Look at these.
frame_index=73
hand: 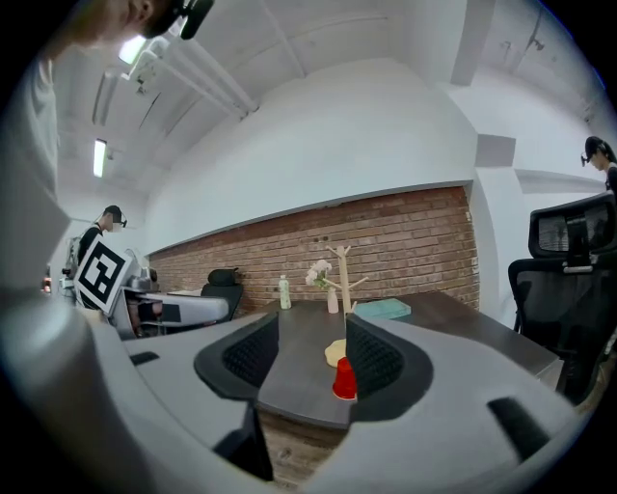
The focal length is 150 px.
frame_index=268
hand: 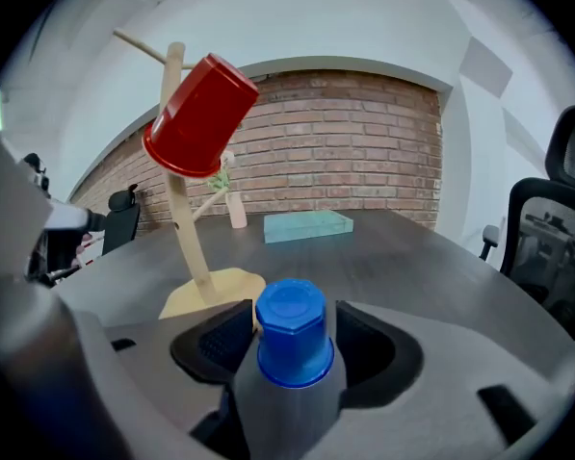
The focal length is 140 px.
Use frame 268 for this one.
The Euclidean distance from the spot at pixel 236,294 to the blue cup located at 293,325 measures 14 cm.
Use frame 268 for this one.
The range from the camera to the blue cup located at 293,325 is 7 cm.
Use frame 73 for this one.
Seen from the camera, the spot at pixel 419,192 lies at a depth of 82 cm.
